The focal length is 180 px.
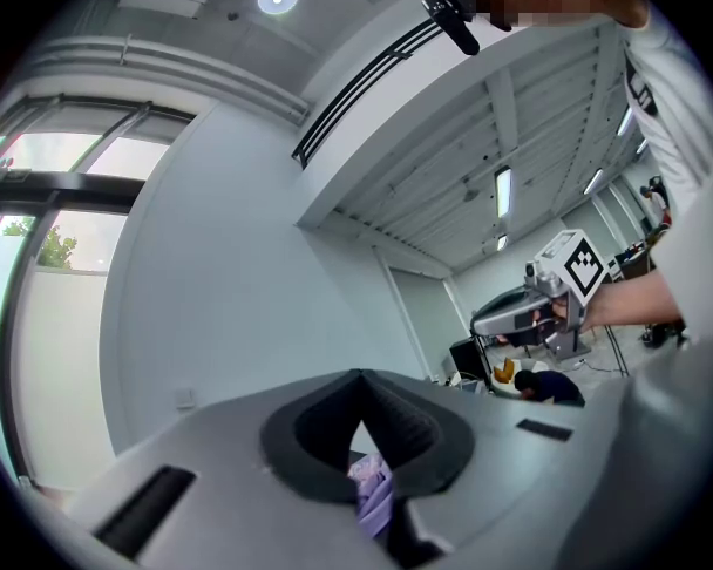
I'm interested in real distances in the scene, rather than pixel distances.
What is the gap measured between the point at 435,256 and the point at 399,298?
2.36 m

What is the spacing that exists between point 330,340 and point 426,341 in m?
1.81

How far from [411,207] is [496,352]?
4224 mm

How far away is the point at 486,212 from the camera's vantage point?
101.74 inches

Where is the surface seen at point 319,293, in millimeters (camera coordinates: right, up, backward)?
(-266, -63, -1255)

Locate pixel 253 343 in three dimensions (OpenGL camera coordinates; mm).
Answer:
(-516, -291, -799)

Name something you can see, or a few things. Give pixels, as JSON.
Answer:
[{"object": "cloth", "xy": [373, 500]}]

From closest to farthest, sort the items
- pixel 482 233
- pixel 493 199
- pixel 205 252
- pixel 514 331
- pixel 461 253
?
pixel 514 331, pixel 205 252, pixel 493 199, pixel 482 233, pixel 461 253

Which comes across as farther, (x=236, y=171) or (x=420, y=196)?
(x=420, y=196)

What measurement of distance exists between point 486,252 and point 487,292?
1.17 meters

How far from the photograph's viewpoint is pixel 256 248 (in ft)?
3.43

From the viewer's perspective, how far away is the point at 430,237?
289.8cm

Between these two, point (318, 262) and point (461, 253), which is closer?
point (318, 262)

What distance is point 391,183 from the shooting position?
1589 millimetres

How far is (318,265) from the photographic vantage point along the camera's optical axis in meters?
1.38

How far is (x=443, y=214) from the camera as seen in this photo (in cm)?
232.9

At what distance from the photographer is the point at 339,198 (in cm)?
129.1

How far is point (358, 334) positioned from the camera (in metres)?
1.33
